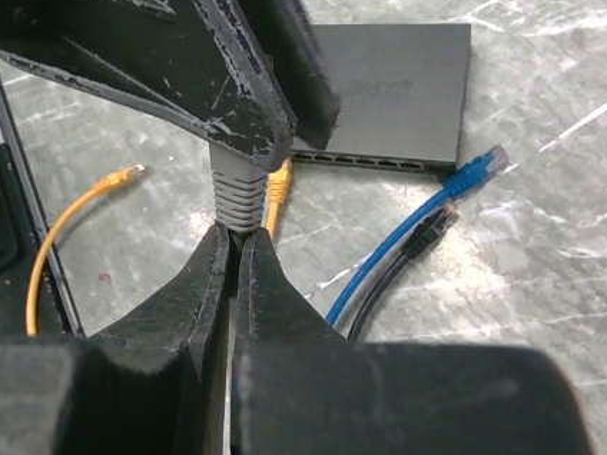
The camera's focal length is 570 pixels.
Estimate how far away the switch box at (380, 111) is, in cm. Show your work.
Physical size ≈ 10.3 cm
Opposite edges: (375, 168), (389, 24)
Apparent size = √((389 - 375)² + (168 - 24)²) = 145 px
Depth = focal length × physical size / apparent size = 570 × 10.3 / 145 = 40.5 cm
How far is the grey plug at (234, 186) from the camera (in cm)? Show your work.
Physical size ≈ 1.3 cm
Opposite edges: (214, 189), (265, 184)
Apparent size = √((265 - 214)² + (189 - 184)²) = 51 px
Depth = focal length × physical size / apparent size = 570 × 1.3 / 51 = 14.5 cm
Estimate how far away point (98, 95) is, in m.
0.132
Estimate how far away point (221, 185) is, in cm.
13.4
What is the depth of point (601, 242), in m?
0.320
